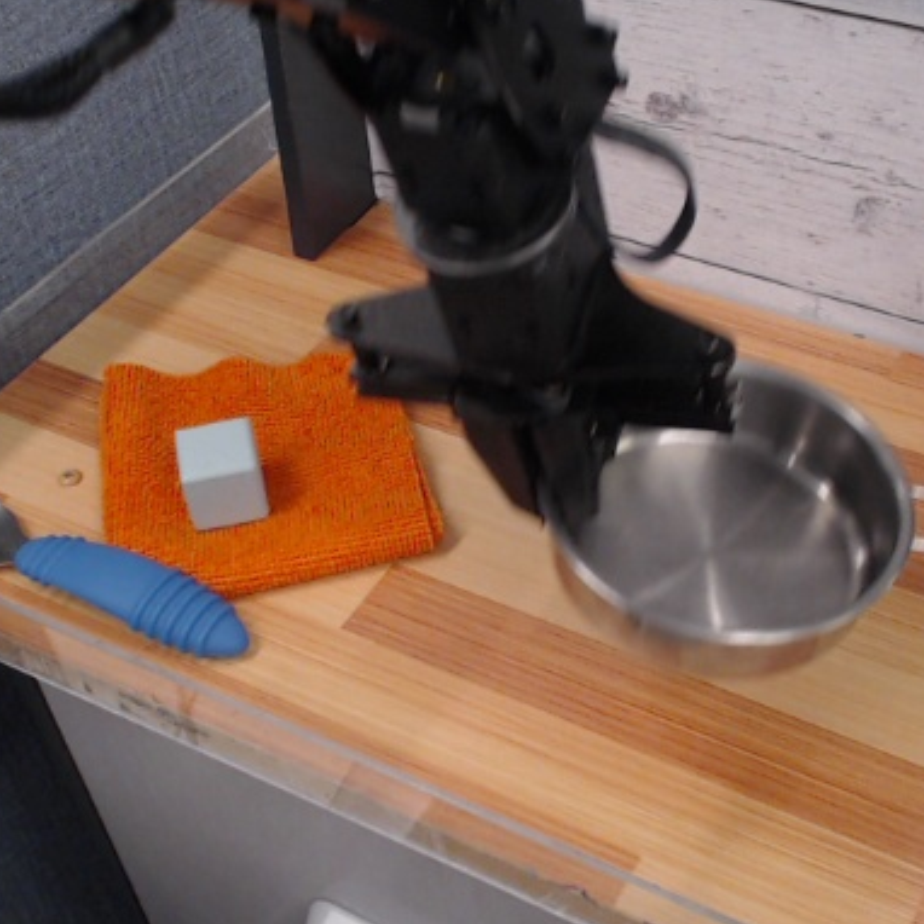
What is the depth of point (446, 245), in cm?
31.7
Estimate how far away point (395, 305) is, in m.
0.37
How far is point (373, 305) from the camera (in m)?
0.37
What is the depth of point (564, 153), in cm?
30.4
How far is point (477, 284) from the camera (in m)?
0.33
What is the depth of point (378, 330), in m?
0.37
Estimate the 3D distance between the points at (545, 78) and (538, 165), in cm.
2.5
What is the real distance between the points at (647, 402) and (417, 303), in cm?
6.3
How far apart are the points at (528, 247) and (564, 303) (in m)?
0.03
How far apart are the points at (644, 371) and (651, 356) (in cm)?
0.4
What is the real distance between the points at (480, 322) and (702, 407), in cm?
5.9
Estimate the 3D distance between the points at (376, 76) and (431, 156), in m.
0.02
